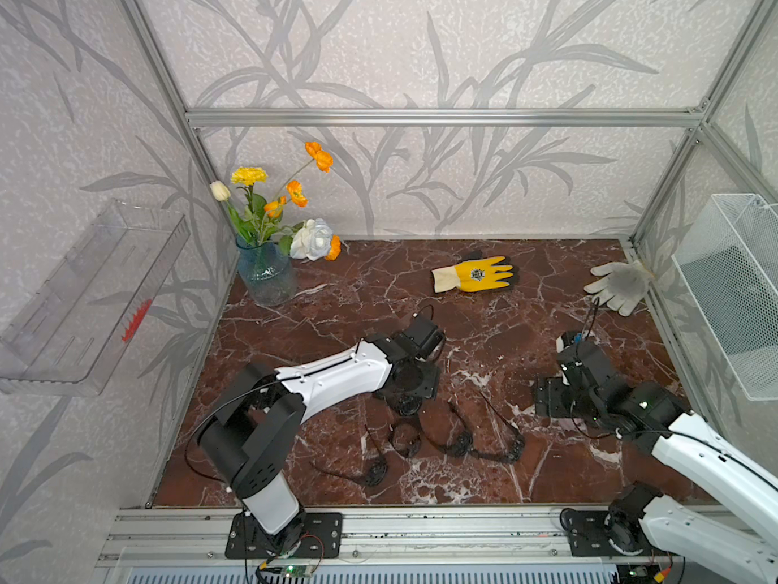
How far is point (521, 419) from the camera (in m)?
0.890
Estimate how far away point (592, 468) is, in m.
0.830
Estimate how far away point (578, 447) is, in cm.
85.4
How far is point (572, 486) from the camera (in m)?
0.809
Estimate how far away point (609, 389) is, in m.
0.592
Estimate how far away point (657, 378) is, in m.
0.955
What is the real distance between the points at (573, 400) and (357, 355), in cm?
35.4
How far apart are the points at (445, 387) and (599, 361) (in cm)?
41.7
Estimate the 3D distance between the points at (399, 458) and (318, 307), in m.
0.434
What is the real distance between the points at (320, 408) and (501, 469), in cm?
46.7
